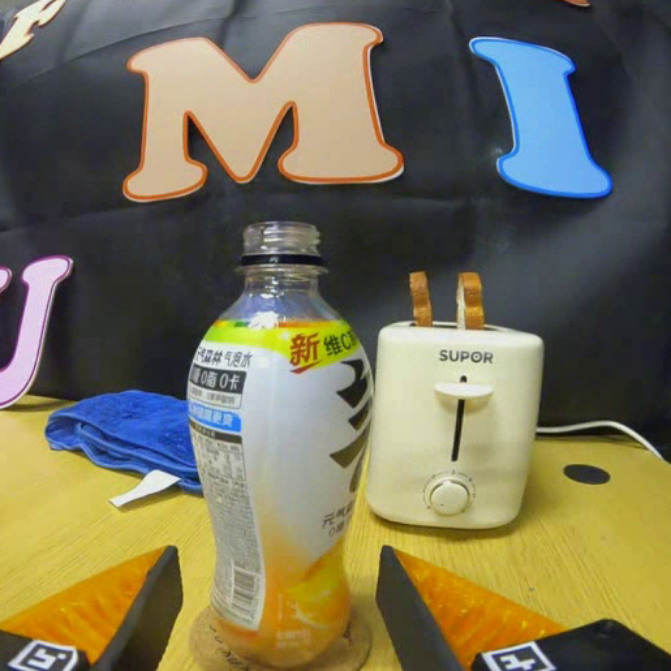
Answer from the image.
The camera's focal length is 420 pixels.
Work out whether the blue towel or the bottle is the more distant one.
the blue towel

Width of the bottle greater than 0.8 in?
yes

How far are the bottle @ 279,370 and the blue towel @ 123,425 from each other?
13.9 in

